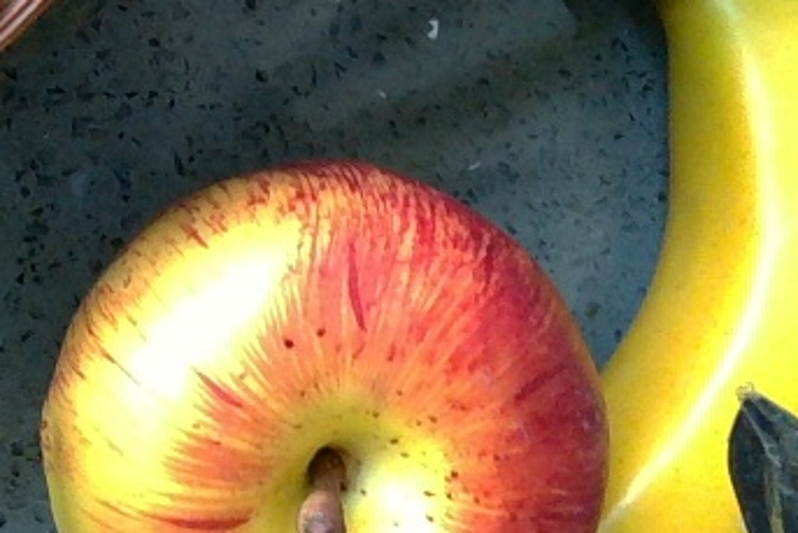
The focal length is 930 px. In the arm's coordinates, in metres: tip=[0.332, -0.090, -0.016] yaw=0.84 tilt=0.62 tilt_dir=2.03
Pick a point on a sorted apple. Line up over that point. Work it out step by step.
Sorted apple: pixel (326, 434)
Where the gripper would land: (340, 418)
Error right in the image ≈ 0.000 m
Error up in the image ≈ -0.003 m
Image right, in the arm's axes = (cos(yaw), sin(yaw)) = (cos(0.84), sin(0.84)) = (0.667, 0.745)
Image up, in the arm's axes = (-sin(yaw), cos(yaw)) = (-0.745, 0.667)
Move = error right · image right + error up · image up = 0.000 · (0.667, 0.745) + (-0.003) · (-0.745, 0.667) = (0.002, -0.002) m
Goal = tip + move = (0.332, -0.090) + (0.002, -0.002) = (0.334, -0.092) m
Distance to move = √(0.002² + (-0.002)²) = 0.003 m
Lined up to begin with (within 0.02 m)? 0.003 < 0.02, so yes
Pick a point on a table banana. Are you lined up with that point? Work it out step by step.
Table banana: pixel (796, 247)
Where the gripper would land: (340, 418)
Error right in the image ≈ 0.083 m
Error up in the image ≈ 0.021 m
Image right, in the arm's axes = (cos(yaw), sin(yaw)) = (cos(0.84), sin(0.84)) = (0.667, 0.745)
Image up, in the arm's axes = (-sin(yaw), cos(yaw)) = (-0.745, 0.667)
Move = error right · image right + error up · image up = 0.083 · (0.667, 0.745) + 0.021 · (-0.745, 0.667) = (0.040, 0.076) m
Goal = tip + move = (0.332, -0.090) + (0.040, 0.076) = (0.372, -0.014) m
Distance to move = √(0.040² + 0.076²) = 0.086 m
Lined up (within 0.02 m)? 0.086 ≥ 0.02, so no
